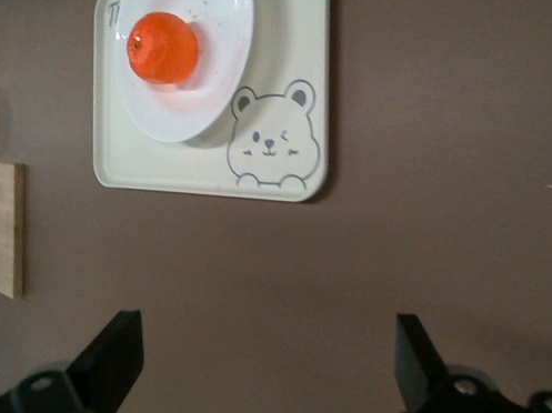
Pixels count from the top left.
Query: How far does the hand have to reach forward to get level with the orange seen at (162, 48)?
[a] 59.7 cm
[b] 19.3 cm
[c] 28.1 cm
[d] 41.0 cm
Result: c
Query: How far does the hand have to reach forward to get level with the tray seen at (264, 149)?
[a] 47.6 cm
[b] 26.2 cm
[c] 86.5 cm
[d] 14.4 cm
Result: b
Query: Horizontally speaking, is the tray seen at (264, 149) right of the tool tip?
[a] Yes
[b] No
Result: b
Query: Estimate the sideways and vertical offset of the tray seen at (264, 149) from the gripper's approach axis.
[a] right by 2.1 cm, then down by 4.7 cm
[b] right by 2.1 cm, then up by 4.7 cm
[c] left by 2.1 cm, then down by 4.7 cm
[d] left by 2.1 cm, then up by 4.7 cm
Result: d
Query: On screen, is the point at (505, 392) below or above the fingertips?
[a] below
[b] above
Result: a
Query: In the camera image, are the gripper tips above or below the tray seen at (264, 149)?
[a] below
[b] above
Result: a
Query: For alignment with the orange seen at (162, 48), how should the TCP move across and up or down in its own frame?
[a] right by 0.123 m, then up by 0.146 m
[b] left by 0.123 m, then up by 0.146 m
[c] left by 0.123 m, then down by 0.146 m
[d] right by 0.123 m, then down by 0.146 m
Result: b
